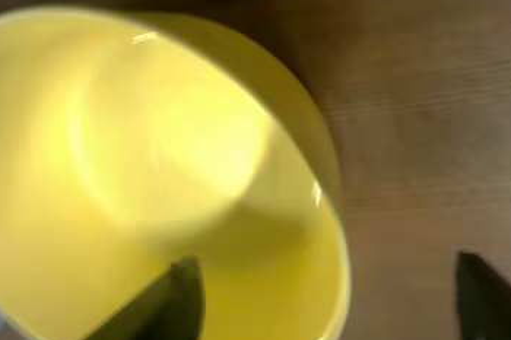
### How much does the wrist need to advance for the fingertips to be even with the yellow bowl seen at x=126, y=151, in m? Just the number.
0.074

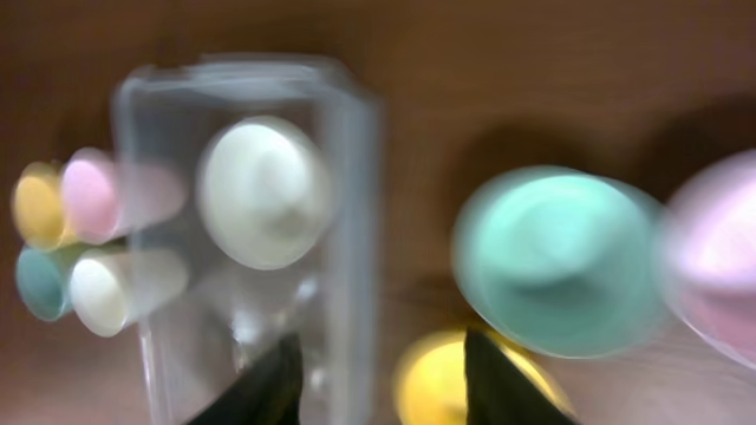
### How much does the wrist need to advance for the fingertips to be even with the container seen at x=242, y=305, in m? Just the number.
0.259

